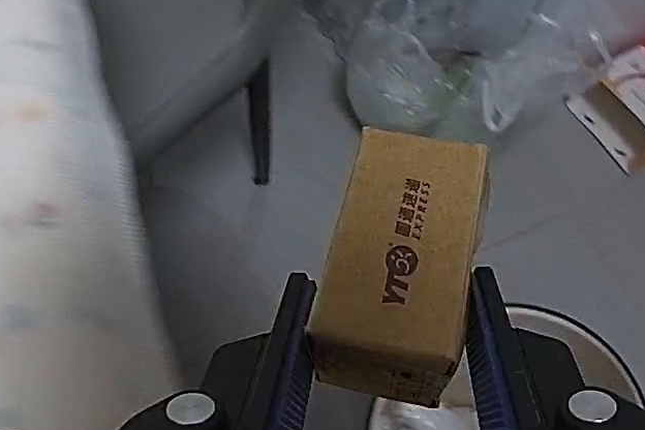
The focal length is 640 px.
Looking at the picture, what's the actual width of the box at column 389, row 314?
Answer: 0.025m.
How long does the box at column 389, row 314 measure from end to end?
Answer: 0.050m.
